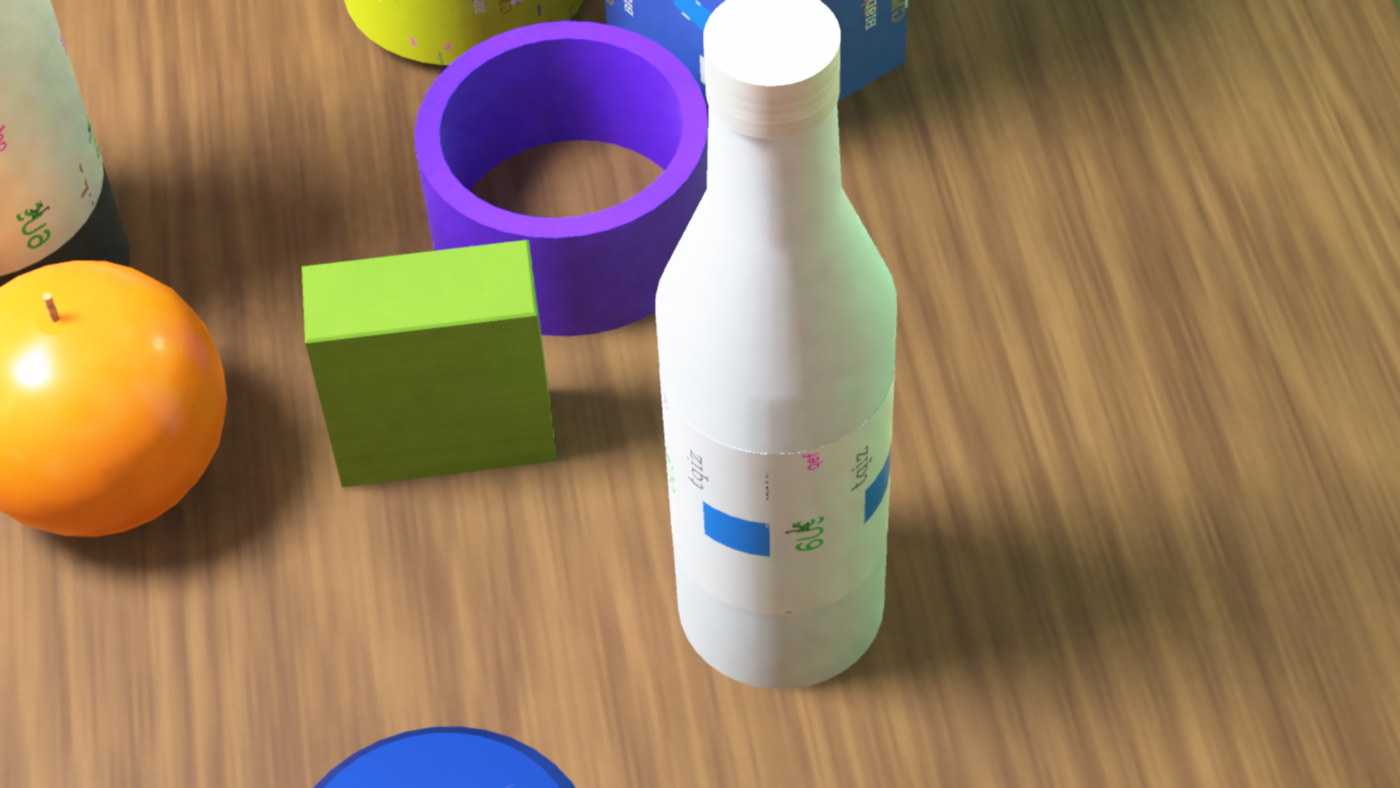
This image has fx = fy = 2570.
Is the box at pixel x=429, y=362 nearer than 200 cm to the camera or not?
yes
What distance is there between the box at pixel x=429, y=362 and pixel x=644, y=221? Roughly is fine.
approx. 9 cm
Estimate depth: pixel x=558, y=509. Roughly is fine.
approx. 77 cm
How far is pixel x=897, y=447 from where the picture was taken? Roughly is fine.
approx. 78 cm
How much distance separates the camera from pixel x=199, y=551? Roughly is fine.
approx. 77 cm
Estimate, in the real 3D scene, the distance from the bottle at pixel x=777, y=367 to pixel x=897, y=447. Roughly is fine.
approx. 17 cm
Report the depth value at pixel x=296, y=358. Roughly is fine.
approx. 81 cm
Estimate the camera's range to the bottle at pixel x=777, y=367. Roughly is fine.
approx. 62 cm
